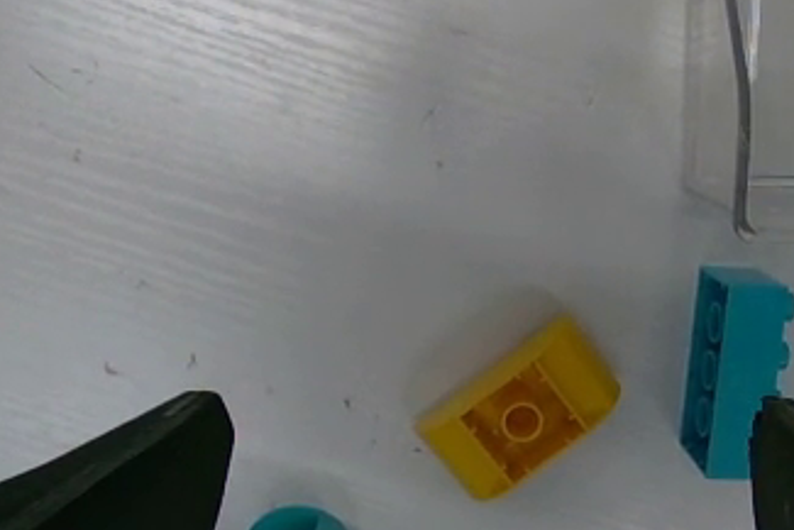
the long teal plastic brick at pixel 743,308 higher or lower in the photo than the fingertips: higher
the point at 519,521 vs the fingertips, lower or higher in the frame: lower
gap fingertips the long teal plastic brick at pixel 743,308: 16cm
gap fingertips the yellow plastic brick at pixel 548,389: 15cm
